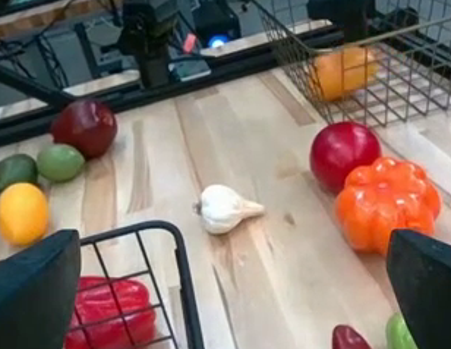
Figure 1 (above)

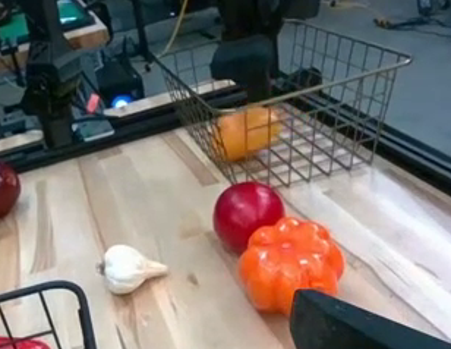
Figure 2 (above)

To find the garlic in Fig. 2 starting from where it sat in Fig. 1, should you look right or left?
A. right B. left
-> B.
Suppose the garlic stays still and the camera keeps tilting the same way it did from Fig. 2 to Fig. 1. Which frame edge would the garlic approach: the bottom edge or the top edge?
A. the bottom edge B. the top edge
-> B.
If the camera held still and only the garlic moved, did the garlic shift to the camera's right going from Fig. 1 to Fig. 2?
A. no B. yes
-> A.
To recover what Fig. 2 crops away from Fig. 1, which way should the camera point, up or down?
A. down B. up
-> A.
